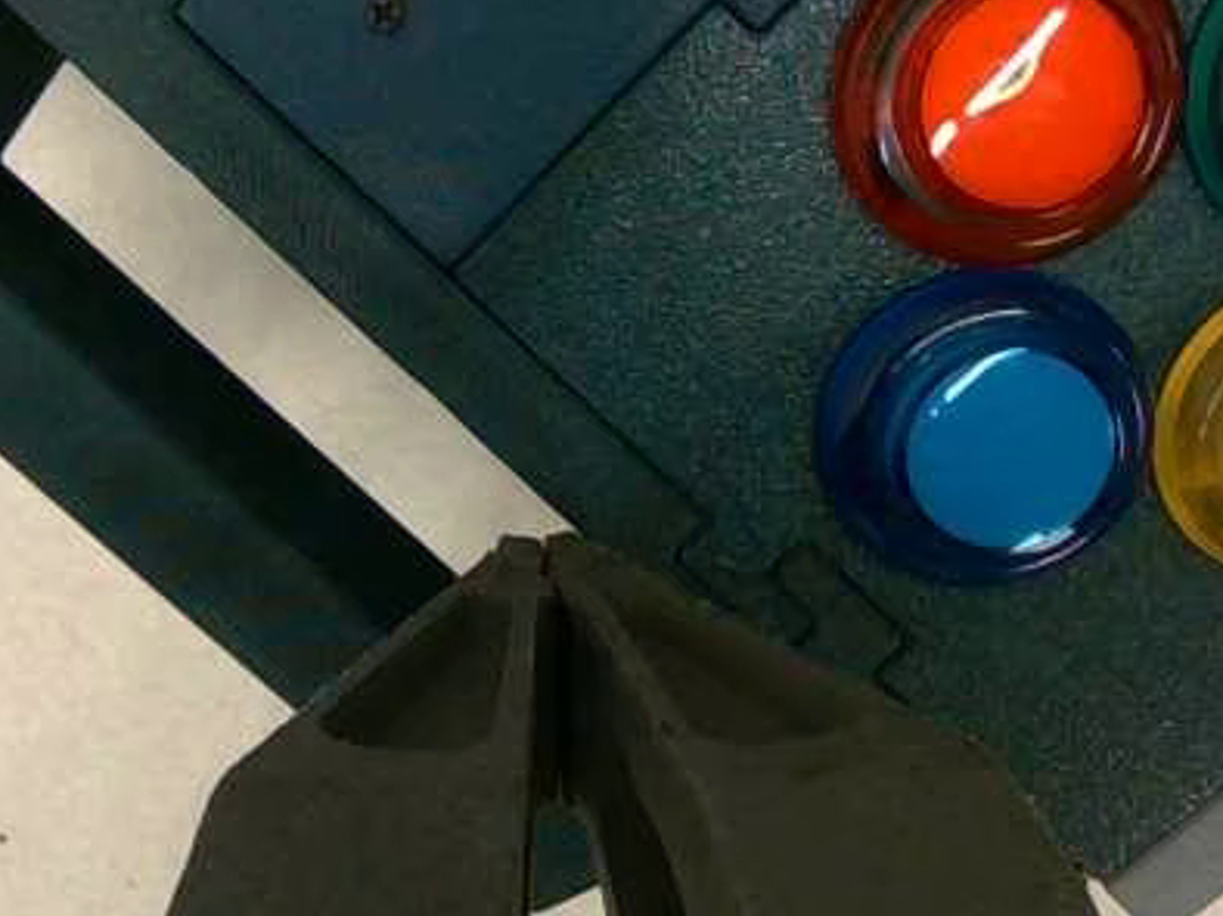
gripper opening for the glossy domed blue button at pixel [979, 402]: 3.2 cm
